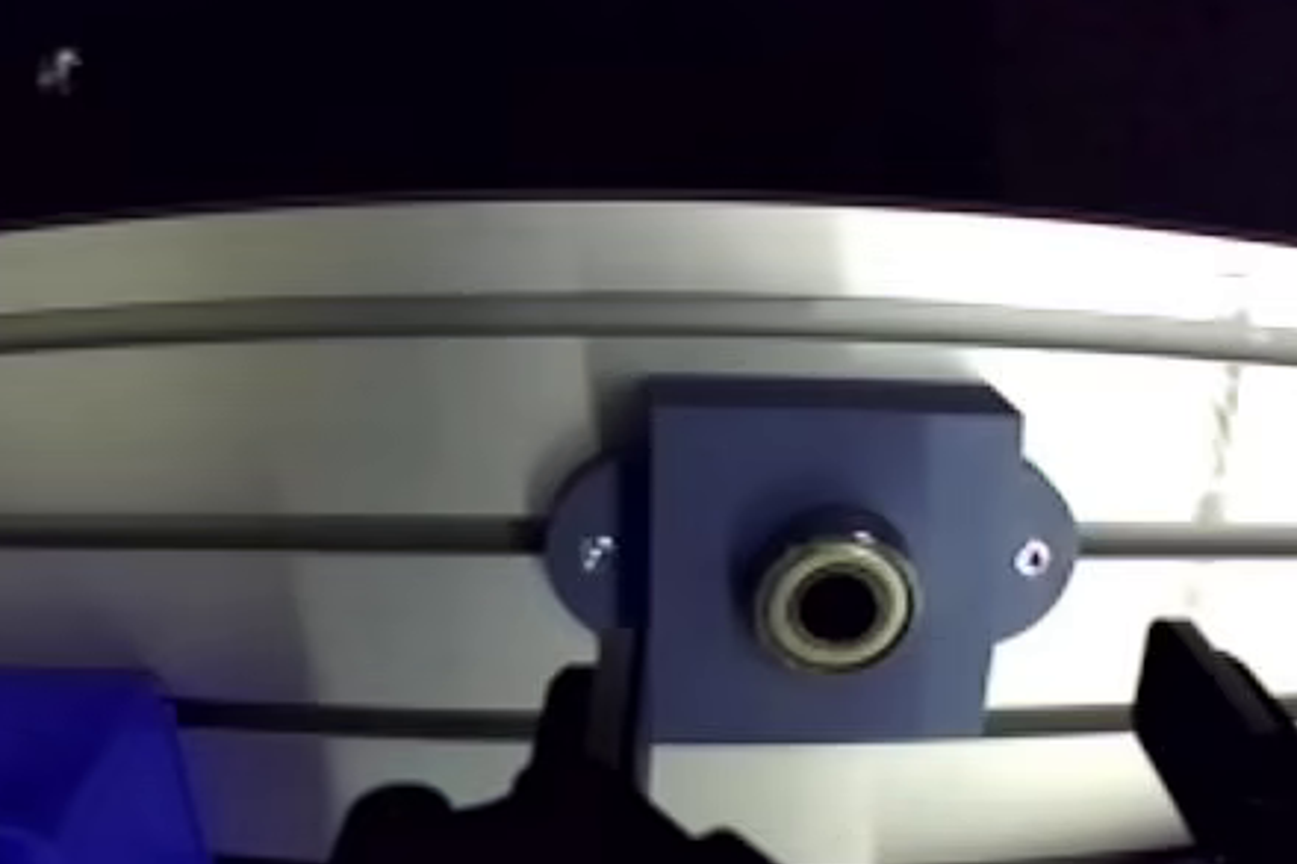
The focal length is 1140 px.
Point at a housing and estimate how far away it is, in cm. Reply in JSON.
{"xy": [711, 470], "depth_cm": 22.2}
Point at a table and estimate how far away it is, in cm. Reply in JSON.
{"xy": [196, 411], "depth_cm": 23.6}
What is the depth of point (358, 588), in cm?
25.5
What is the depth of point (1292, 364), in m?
0.246
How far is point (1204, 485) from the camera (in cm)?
25.2
